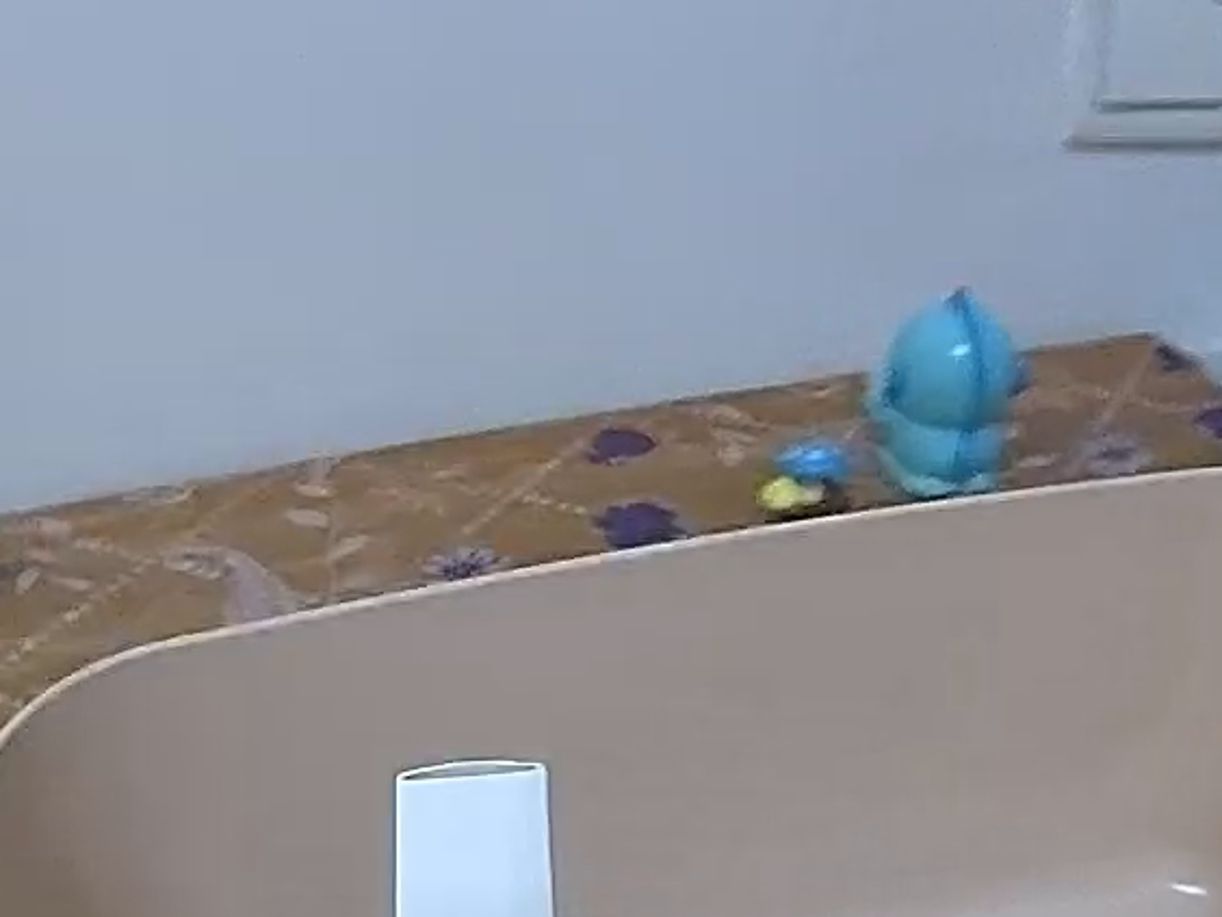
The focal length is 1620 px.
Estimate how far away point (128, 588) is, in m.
0.524
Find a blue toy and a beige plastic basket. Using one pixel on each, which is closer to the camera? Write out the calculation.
Blue toy: at (954, 373), depth ≈ 51.7 cm
Beige plastic basket: at (978, 805), depth ≈ 35.7 cm
Comparison: 35.7 < 51.7
Answer: beige plastic basket
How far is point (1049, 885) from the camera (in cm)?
37.1
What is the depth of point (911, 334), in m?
0.524
